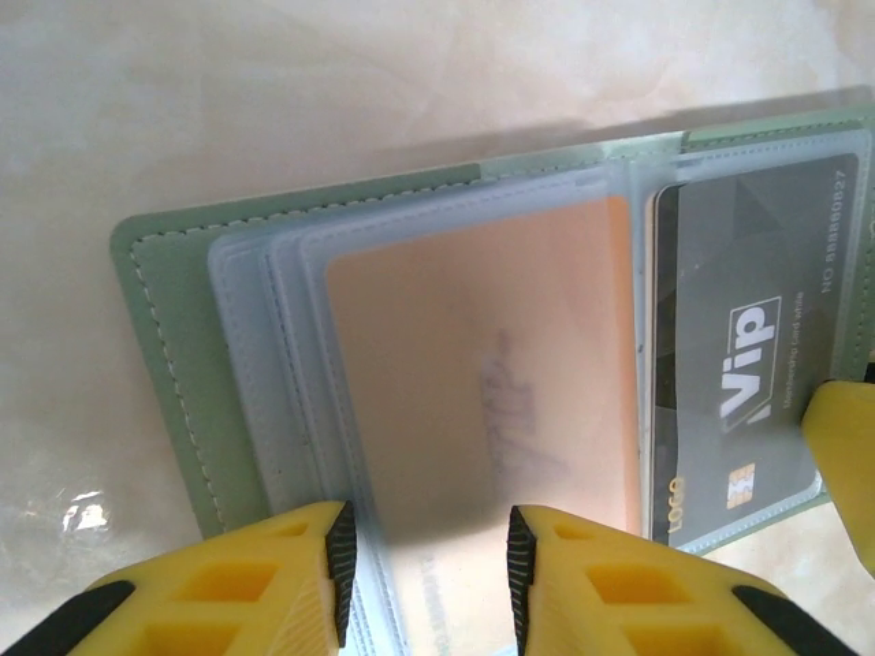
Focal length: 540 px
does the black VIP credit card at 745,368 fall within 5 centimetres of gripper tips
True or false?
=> False.
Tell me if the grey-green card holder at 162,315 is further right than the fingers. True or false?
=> False.
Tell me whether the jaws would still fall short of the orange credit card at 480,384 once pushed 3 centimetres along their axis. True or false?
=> False.
